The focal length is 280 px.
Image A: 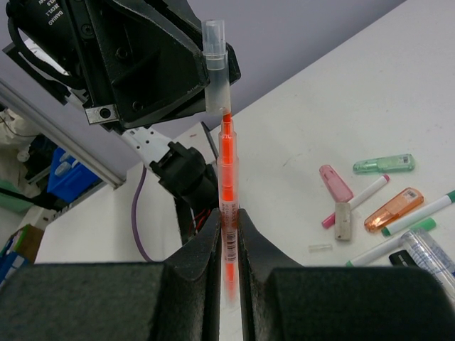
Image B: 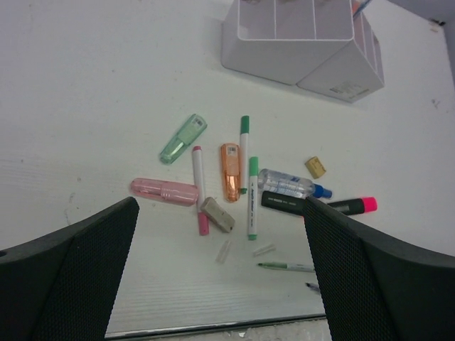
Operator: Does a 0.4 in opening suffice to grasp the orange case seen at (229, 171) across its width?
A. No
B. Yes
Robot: A. No
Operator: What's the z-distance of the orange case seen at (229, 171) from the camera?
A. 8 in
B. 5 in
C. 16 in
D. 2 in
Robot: C. 16 in
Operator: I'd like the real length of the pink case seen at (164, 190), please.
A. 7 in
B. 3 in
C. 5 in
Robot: B. 3 in
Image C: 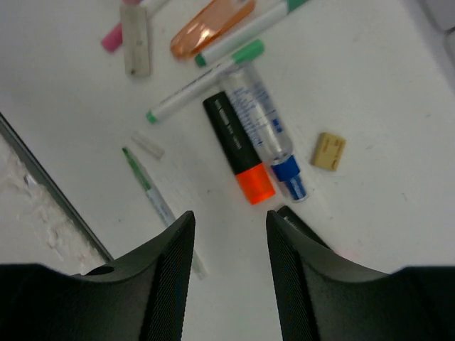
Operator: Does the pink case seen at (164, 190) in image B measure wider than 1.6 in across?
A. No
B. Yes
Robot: A. No
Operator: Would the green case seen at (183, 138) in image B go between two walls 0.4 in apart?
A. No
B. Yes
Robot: A. No
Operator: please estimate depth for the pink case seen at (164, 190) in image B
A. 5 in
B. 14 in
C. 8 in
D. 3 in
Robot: B. 14 in
